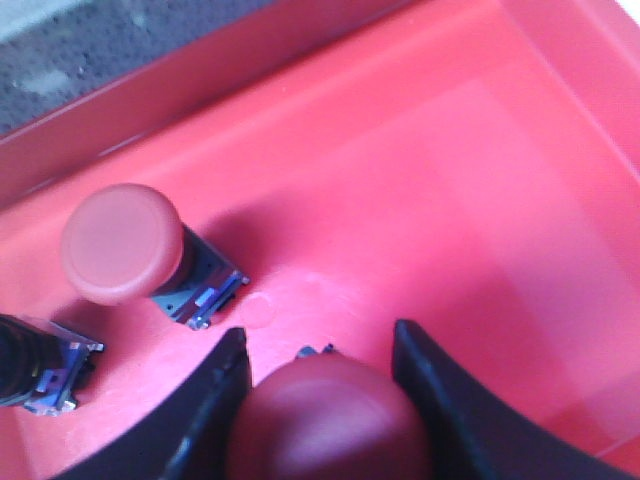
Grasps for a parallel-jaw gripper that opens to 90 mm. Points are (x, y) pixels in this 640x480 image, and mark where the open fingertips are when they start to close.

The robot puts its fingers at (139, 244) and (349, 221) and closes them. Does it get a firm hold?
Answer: No

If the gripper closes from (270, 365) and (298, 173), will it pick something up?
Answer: No

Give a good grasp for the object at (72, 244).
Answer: [[111, 340], [201, 188]]

